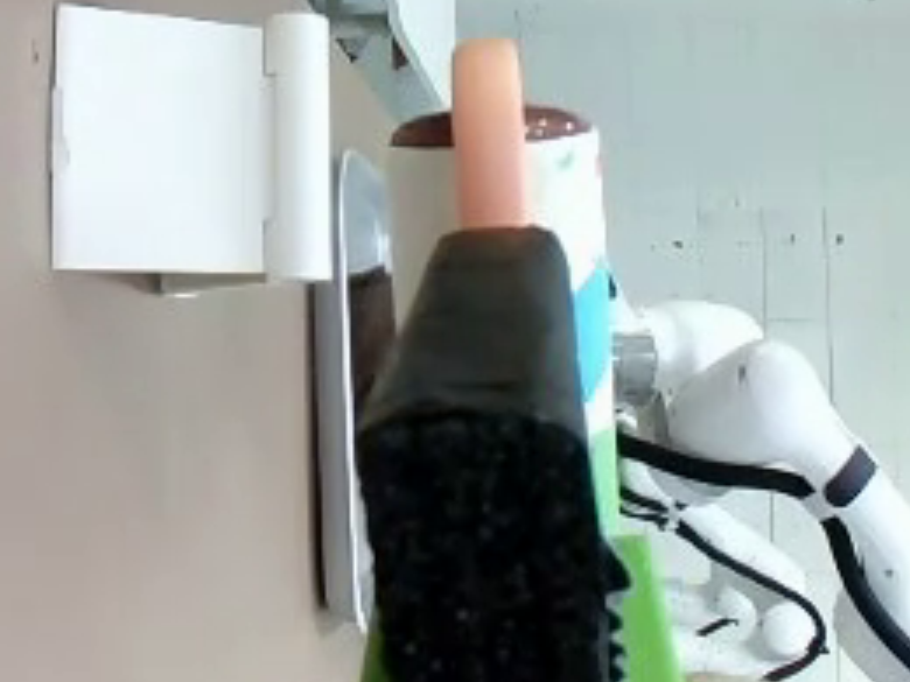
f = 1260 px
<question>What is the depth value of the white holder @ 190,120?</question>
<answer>About 49 centimetres.</answer>
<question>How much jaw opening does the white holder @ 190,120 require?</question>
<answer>roughly 11 centimetres</answer>
